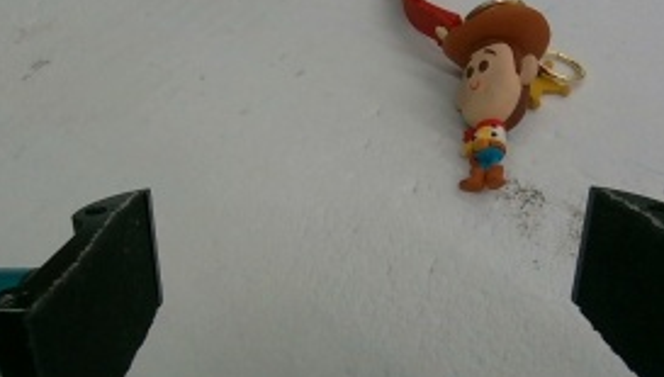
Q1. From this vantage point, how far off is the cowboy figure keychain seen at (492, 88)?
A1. 194 mm

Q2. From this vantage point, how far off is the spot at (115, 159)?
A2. 207 mm

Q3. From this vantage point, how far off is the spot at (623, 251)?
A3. 90 mm

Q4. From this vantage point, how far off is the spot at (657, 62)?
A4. 234 mm

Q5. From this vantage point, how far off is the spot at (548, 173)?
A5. 196 mm

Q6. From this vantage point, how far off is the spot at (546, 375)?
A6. 149 mm

